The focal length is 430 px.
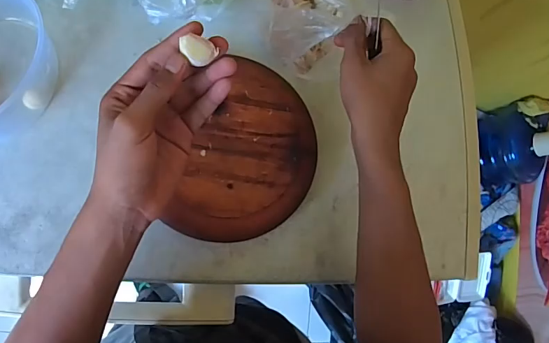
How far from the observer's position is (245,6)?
1.436 ft

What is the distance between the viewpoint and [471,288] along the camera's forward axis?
1417mm

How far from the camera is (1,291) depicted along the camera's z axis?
1.243ft

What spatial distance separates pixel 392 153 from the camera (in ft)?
1.171

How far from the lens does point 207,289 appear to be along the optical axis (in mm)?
446

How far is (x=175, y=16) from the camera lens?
0.370 m

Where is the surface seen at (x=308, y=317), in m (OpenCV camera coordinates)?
(0.124, 0.475, 1.357)

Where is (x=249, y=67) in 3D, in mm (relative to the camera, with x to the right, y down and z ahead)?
(-24, -107, 434)

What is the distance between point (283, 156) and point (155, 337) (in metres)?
0.241

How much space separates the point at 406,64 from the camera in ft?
1.174

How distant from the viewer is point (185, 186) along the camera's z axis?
15.66 inches

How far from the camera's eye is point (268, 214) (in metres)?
0.426

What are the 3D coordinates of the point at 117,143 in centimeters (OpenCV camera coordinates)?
(-10.4, -2.0, 27.4)
